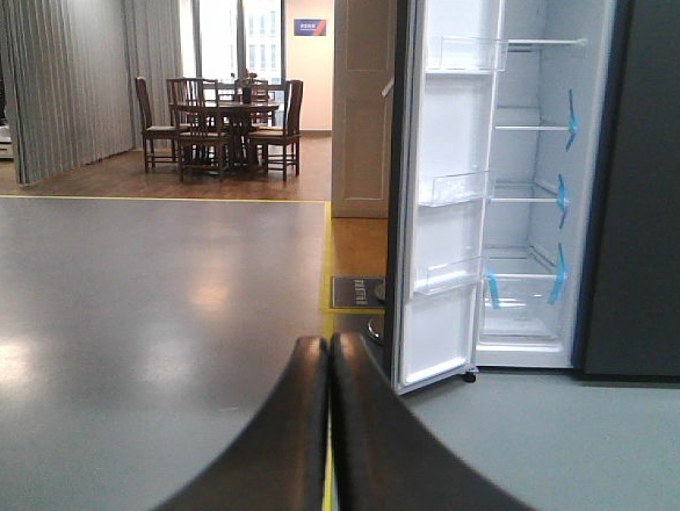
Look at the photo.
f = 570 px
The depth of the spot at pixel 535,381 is 2.002 meters.
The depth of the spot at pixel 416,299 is 1.730 meters.
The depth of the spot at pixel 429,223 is 1.704 meters.
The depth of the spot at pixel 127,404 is 1.843 meters.
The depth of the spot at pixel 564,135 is 2.044 meters.
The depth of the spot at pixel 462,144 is 1.707 meters.
